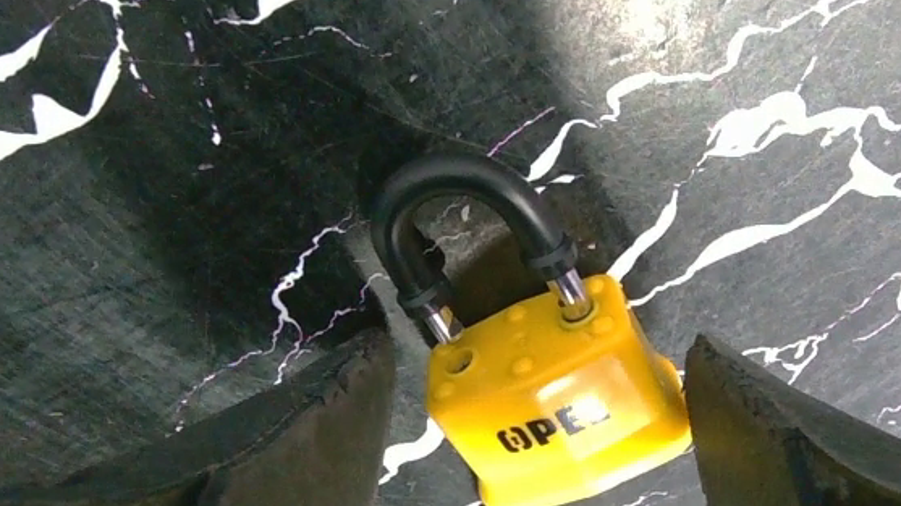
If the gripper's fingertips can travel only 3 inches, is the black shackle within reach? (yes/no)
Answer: Yes
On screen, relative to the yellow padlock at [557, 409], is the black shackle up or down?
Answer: Up
